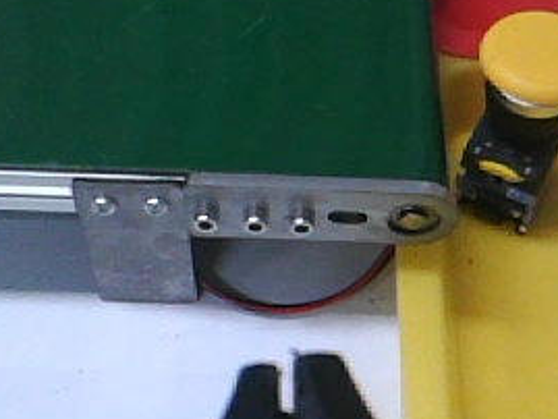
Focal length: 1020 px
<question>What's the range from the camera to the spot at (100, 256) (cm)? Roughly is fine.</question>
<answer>It's 33cm away.</answer>
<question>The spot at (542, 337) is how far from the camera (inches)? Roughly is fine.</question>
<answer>Estimated at 14in.</answer>
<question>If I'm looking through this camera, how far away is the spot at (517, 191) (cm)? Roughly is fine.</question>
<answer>The camera is 35cm from the spot at (517, 191).</answer>
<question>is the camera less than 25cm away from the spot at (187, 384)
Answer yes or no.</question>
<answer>no</answer>
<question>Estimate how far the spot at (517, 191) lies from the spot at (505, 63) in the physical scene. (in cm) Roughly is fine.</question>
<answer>They're about 5cm apart.</answer>
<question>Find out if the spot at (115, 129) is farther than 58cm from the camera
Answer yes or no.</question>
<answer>no</answer>
